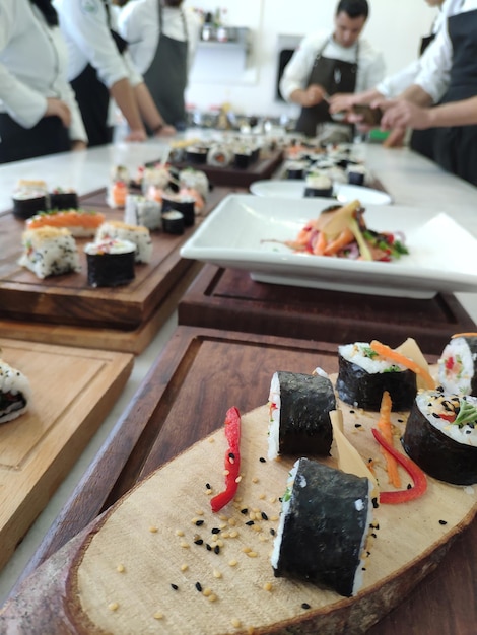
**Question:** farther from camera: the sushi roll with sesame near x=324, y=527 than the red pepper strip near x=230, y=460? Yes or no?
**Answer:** no

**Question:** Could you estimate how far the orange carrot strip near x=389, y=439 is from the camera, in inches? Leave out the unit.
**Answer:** 12.2

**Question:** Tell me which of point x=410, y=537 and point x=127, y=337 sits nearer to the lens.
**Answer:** point x=410, y=537

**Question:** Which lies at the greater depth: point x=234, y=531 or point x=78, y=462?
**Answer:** point x=78, y=462

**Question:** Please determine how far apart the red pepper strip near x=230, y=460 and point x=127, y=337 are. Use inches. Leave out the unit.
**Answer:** 6.1

